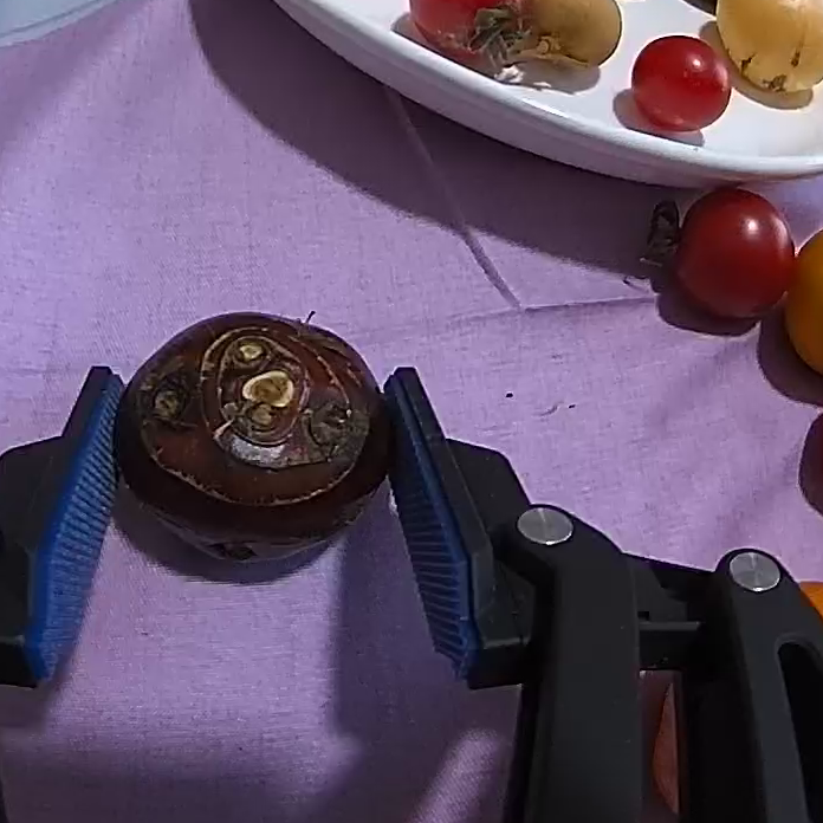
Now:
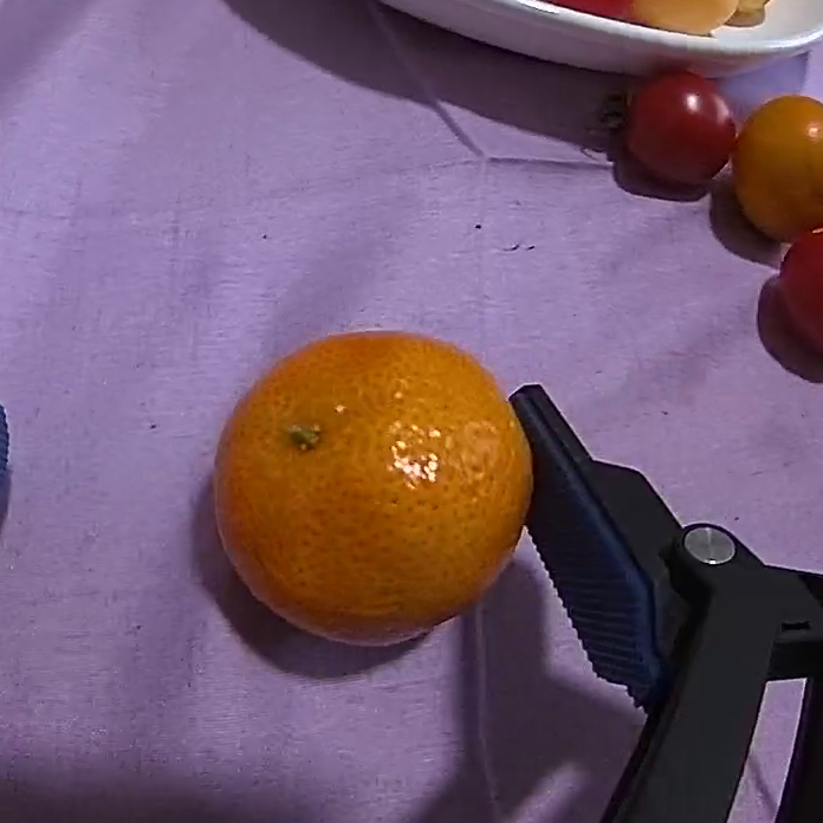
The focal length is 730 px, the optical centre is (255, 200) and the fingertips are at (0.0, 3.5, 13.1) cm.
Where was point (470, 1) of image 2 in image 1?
[512, 114]
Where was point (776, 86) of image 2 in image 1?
out of view
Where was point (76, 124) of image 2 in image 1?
[51, 247]
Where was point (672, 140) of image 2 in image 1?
[726, 271]
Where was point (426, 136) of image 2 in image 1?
[456, 275]
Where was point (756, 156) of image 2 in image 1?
[815, 292]
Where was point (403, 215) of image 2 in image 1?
[429, 383]
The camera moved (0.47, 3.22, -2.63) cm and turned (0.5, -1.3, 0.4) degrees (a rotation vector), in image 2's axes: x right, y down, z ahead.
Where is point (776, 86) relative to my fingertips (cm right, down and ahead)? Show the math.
Same point in image 1: out of view, so can't triangulate
Depth ≈ 20.5 cm
Right of the camera ≈ 18.2 cm
Down from the camera ≈ -4.0 cm
Offset = (right, down, depth) − fingertips = (18.2, -4.0, 20.5) − (0.0, 3.5, 13.1) = (18.2, -7.5, 7.4) cm
Would closing now pinch that exact spot? no
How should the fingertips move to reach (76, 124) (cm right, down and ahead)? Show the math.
Same point in image 1: (51, 247)
Lens distortion: small
Corrected for the turn = (51, 247) rotated by (-0.5, 1.3, -0.4) degrees = (69, 254)
Disparity in y = 254 − 124 = 130 px
Pixels from centre = 254 − 200 = 54 px
Depth = (focal length × move down − pixels from centre × move ahead) ÷ disparity = (730 × 3.22 − 54 × (-2.63)) ÷ 130 = (2350.6 − (-142.02)) ÷ 130 = 2492.62 ÷ 130 = 19.2 cm
Right of the camera = (x − centre x) × depth ÷ focal length = (76 − 255) × 19.2 ÷ 730 = -4.7 cm
Down from the camera = (y − centre y) × depth ÷ focal length = (124 − 200) × 19.2 ÷ 730 = -2.0 cm
Offset = (right, down, depth) − fingertips = (-4.7, -2.0, 19.2) − (0.0, 3.5, 13.1) = (-4.7, -5.5, 6.1) cm
Would closing now pinch that exact spot? no
